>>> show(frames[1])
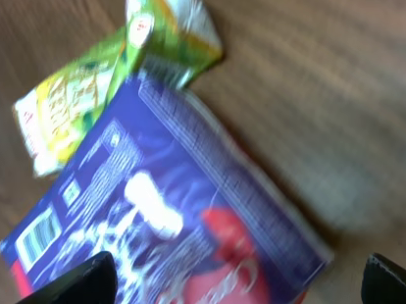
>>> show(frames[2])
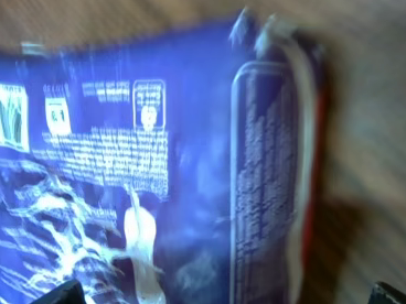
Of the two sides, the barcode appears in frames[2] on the left.
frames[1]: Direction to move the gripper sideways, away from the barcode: right.
